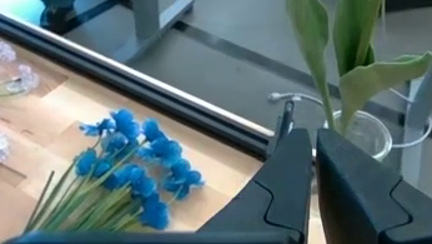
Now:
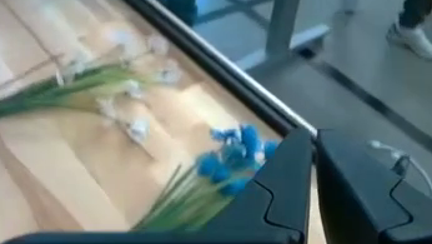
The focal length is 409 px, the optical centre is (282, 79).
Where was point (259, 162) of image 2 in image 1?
[142, 145]
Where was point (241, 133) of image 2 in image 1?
[115, 120]
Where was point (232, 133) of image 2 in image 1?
[106, 123]
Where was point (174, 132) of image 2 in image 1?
[42, 140]
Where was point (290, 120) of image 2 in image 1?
[169, 96]
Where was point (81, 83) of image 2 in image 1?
out of view
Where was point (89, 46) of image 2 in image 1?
out of view
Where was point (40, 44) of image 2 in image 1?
out of view
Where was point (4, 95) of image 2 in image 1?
out of view
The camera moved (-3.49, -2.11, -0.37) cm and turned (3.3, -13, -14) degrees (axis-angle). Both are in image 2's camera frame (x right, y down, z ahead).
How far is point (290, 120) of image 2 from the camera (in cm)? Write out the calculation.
Match in image 1: (169, 96)
Lens distortion: small
Without the rotation = (169, 96) rotated by (-3.3, 13, 14) degrees = (260, 103)
Disparity in x = 260 − 290 = -30 px
Pixels from centre = 260 − 282 = -22 px
Depth = (focal length × move right − pixels from centre × move ahead) / disparity = (409 × (-3.49) − (-22) × (-0.37)) / (-30) = (-1427.41 − 8.14) / (-30) = -1435.55 / (-30) = 47.9 cm
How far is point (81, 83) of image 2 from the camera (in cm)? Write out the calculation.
Match in image 1: out of view, so can't triangulate
Depth ≈ 45.7 cm
